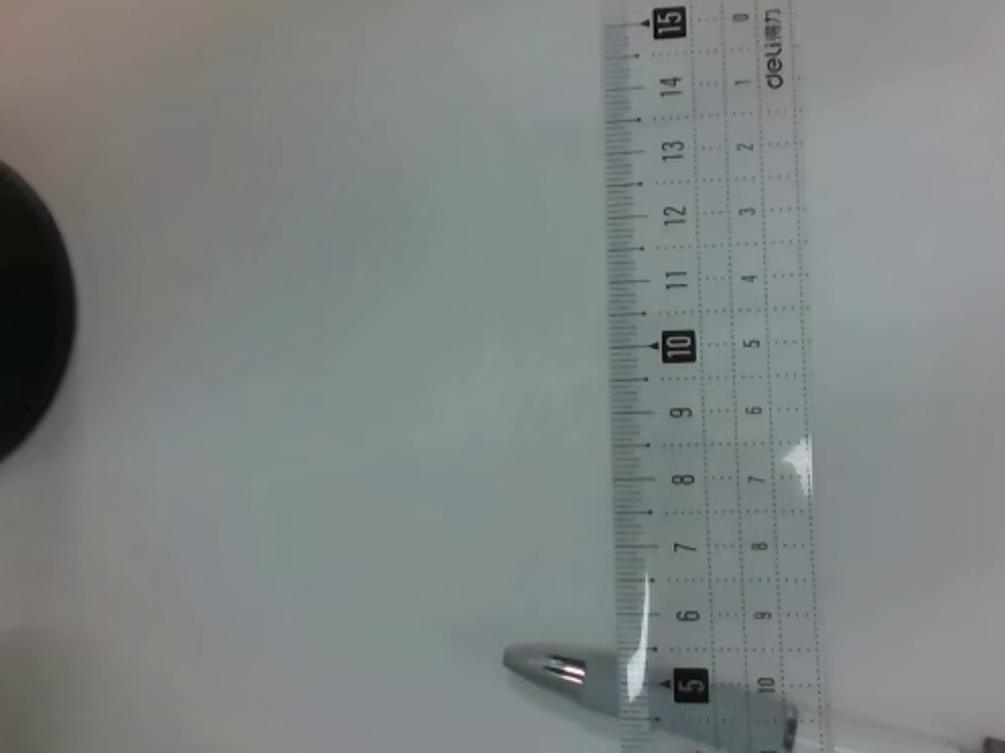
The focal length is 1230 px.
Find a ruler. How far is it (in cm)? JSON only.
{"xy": [707, 234], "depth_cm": 24.2}
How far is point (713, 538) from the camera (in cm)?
24.0
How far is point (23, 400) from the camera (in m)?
0.257
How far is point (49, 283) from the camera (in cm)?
25.9
